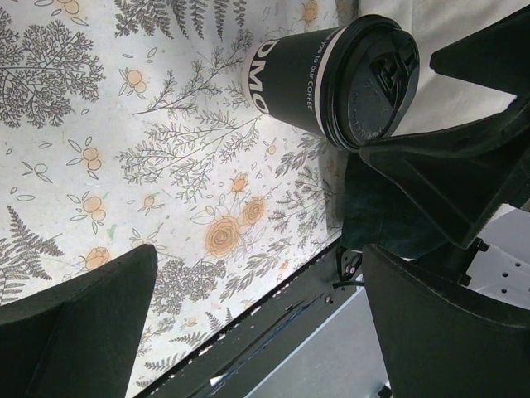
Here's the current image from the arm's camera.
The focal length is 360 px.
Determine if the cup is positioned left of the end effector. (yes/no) No.
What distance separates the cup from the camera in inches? About 8.6 inches.
